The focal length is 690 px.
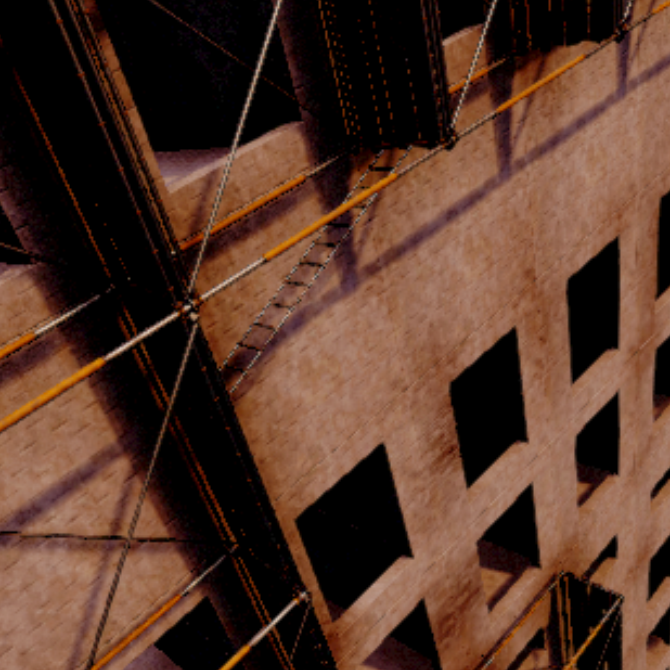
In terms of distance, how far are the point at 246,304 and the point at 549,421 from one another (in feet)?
30.0

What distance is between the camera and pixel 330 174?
9951 millimetres

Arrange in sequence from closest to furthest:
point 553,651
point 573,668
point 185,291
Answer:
point 185,291 < point 553,651 < point 573,668

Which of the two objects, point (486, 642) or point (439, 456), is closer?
point (439, 456)

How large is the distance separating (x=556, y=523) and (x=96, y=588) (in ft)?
40.8

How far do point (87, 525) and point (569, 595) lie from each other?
46.4 feet

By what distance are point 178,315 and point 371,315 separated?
16.3 feet

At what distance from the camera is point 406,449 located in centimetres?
1217

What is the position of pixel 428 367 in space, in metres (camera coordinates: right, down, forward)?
(1.59, 0.65, 12.21)

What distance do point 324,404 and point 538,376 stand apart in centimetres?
629

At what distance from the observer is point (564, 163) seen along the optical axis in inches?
557

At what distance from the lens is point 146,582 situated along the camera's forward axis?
858cm

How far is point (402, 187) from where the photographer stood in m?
11.0

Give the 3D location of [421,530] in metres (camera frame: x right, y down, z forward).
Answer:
(1.66, 3.76, 12.93)

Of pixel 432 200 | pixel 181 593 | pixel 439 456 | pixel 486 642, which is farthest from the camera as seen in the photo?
pixel 486 642

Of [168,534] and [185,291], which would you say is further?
[168,534]

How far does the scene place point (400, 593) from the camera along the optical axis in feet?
41.9

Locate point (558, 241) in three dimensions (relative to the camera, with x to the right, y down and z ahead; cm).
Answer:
(431, -165, 1452)

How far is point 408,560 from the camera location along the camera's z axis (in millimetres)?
12956

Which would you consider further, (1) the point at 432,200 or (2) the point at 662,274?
(2) the point at 662,274

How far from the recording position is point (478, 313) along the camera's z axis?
13.0m

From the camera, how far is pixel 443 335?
12369 millimetres

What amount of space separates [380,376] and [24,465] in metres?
5.84
